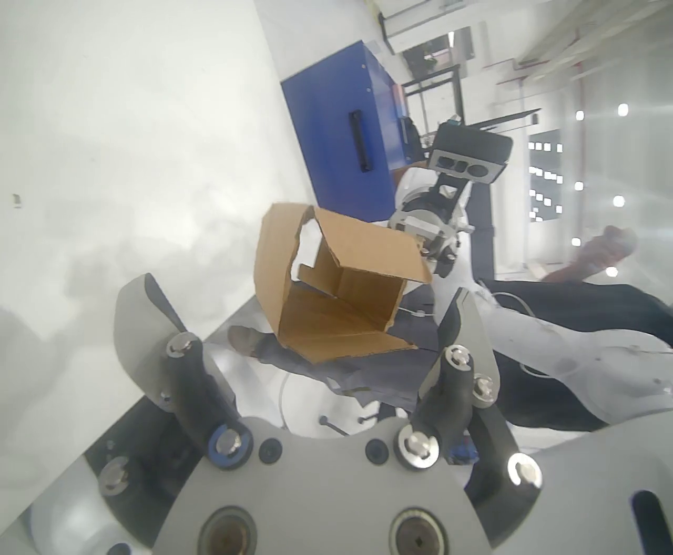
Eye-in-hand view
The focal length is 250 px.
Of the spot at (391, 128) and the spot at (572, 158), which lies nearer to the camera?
the spot at (391, 128)
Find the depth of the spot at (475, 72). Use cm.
548 centimetres
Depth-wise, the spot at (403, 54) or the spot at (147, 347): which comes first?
the spot at (147, 347)
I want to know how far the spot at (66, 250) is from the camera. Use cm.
21 centimetres
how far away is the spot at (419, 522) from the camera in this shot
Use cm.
5 centimetres
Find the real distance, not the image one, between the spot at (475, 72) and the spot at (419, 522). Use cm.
800 centimetres
